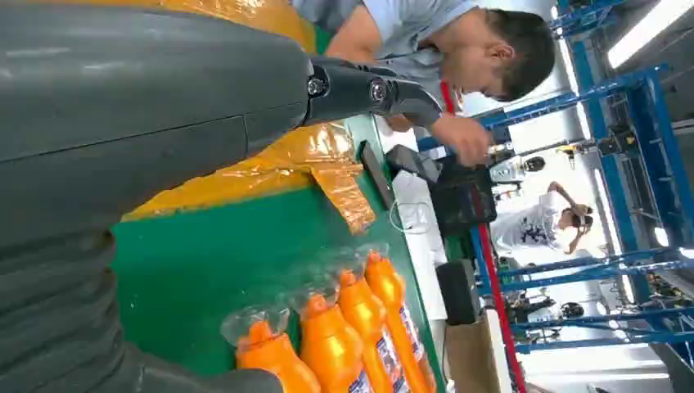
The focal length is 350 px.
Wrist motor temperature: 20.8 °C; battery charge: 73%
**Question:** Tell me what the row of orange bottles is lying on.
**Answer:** A green work surface.

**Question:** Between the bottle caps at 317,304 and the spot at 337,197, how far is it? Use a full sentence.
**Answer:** distance from the spot at 337,197 to the bottle caps at 317,304 is roughly 6.9 in

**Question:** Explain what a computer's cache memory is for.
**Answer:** Cache memory keeps frequently used data close to the processor so it can be accessed quickly.

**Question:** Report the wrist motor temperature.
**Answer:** The wrist motor temperature is 20.8 °C.

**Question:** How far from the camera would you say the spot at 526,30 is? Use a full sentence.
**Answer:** In this image, the depth of the spot at 526,30 is roughly 29.0 in.

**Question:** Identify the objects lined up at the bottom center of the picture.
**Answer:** They are orange bottles with clear plastic around their tops.

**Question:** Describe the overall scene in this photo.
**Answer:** The sideways view shows an indoor workspace with a green work surface holding orange bottles and shiny orange-yellow plastic packaging. A dark-haired person in a light shirt leans over the surface, and another person stands in the background among blue metal frames and bright lights. A dark gray robotic part fills much of the left side.

